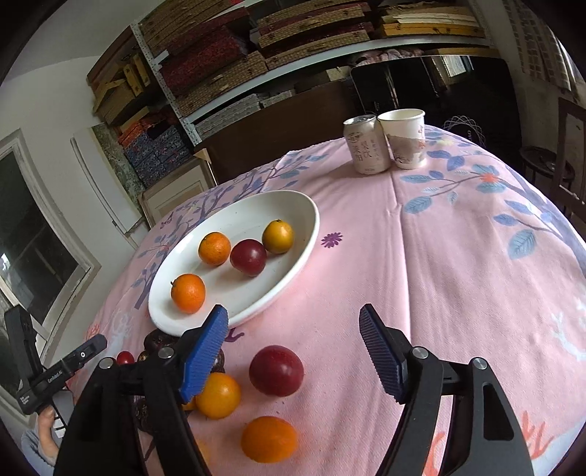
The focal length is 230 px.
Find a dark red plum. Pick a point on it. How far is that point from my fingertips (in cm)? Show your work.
Where the fingertips would meet: at (296, 311), depth: about 12.9 cm
Dark red plum: at (248, 257), depth: about 23.5 cm
Ahead = object depth - fingertip depth = 23.5 - 12.9 = 10.6 cm
Right of the fingertips: about -5.0 cm
Down from the fingertips: about -2.9 cm
Straight-line distance = sqrt(ahead^2 + right^2 + down^2) = sqrt(10.6^2 + (-5.0)^2 + (-2.9)^2) = 12.1 cm
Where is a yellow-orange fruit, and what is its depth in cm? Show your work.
Pixel: (277, 236)
Edge pixels: (266, 249), (290, 225)
Size in pixels = sqrt((290 - 266)^2 + (249 - 225)^2) = 34 px
Physical size: about 3.8 cm
Depth = focal length * physical size / size in pixels = 230 * 3.8 / 34 = 25.7 cm
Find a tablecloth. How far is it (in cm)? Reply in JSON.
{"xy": [457, 256], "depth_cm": 16.2}
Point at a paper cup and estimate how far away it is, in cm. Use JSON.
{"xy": [405, 137], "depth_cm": 26.2}
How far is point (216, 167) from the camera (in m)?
1.175
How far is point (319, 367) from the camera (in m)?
0.154
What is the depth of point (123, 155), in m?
1.198
